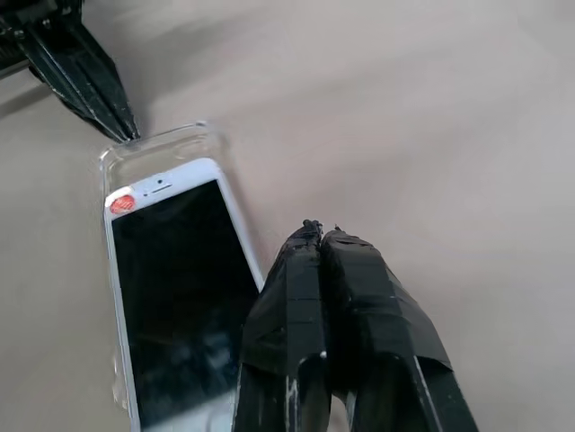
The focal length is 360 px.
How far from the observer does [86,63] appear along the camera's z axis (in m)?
0.18

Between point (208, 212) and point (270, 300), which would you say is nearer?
point (270, 300)

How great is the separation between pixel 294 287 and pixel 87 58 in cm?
17.8

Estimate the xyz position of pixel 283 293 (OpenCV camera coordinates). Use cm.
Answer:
(0.0, 1.4, 6.5)

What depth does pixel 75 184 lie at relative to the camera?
0.558 feet

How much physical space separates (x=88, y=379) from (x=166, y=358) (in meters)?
0.03

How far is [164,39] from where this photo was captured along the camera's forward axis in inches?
8.08

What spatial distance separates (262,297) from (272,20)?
0.19m

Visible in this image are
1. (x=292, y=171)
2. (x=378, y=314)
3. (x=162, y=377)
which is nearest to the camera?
(x=378, y=314)

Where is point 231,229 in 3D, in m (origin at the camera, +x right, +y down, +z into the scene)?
(-0.022, 0.006, 0.150)

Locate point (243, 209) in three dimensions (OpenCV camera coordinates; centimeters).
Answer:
(-1.7, -0.3, 15.3)

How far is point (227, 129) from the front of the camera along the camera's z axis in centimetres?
17.3

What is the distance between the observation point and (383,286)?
0.07 meters

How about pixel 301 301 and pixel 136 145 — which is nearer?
pixel 301 301

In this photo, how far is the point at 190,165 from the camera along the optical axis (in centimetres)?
16.9

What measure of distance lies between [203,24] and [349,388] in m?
0.21

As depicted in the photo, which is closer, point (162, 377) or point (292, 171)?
point (162, 377)

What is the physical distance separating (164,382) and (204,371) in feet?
0.04

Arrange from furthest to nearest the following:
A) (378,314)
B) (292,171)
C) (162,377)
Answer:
(292,171) → (162,377) → (378,314)

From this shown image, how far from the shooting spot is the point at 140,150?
17.1 cm

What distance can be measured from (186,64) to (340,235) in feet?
0.50

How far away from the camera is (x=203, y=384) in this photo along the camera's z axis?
11.8 cm

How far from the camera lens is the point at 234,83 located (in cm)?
18.6
